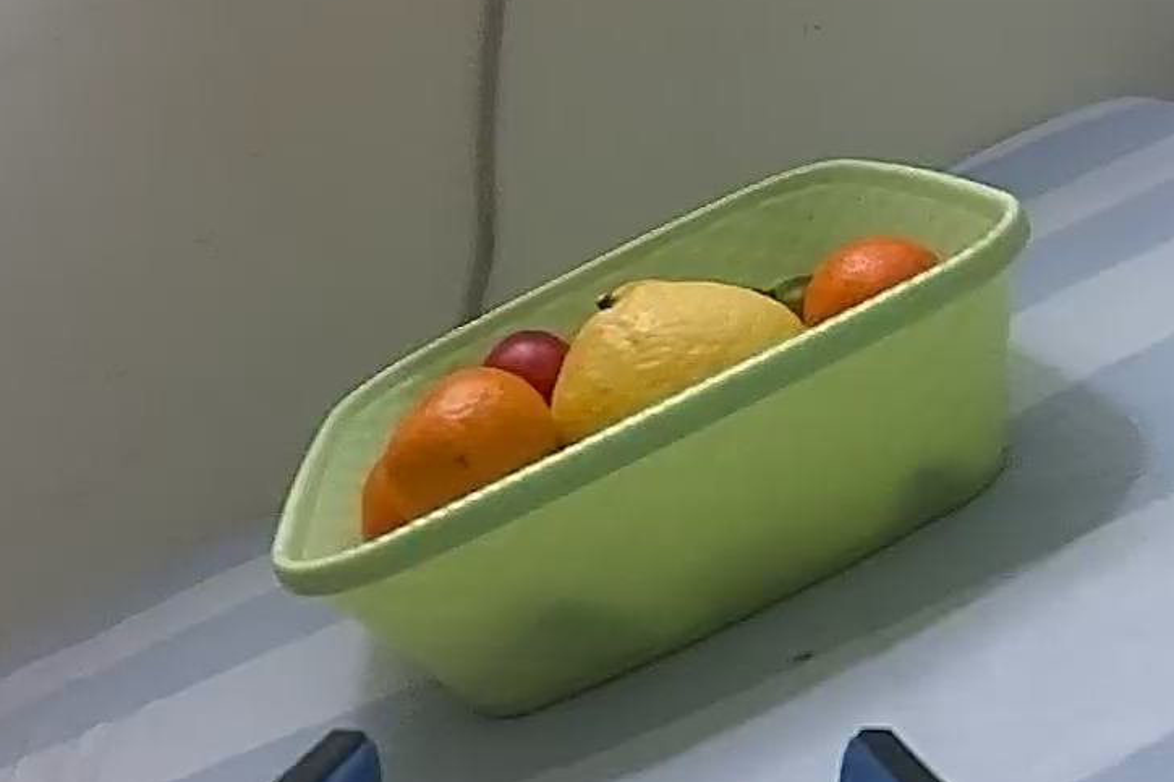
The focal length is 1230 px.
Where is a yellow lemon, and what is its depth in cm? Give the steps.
Pixel: (655, 340)
Opposite edges: (556, 386), (752, 290)
Span in the image = √((752 - 556)² + (386 - 290)²) = 218 px
Physical span ≈ 4.6 cm
Depth = focal length × physical span / span in the image = 1230 × 4.6 / 218 = 26.0 cm
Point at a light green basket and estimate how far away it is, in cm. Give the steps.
Pixel: (791, 465)
Opposite edges: (333, 601), (1010, 271)
Span in the image = √((1010 - 333)² + (601 - 271)²) = 753 px
Physical span ≈ 14.5 cm
Depth = focal length × physical span / span in the image = 1230 × 14.5 / 753 = 23.7 cm
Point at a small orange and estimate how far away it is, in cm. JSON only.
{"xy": [475, 429], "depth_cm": 24.7}
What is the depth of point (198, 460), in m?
0.534
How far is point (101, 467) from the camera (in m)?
0.532
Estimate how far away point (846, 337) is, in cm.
21.6
